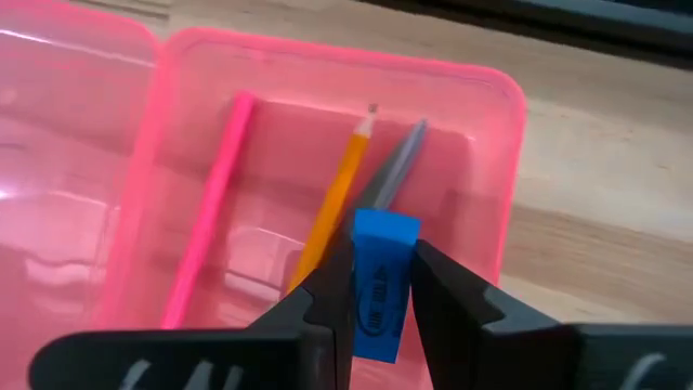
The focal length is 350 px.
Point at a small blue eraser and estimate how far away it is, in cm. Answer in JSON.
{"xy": [386, 231], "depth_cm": 9.6}
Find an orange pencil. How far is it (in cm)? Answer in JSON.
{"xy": [332, 204], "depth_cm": 13.9}
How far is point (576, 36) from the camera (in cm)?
14.1
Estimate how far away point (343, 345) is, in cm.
6.9
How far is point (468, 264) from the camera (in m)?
0.14
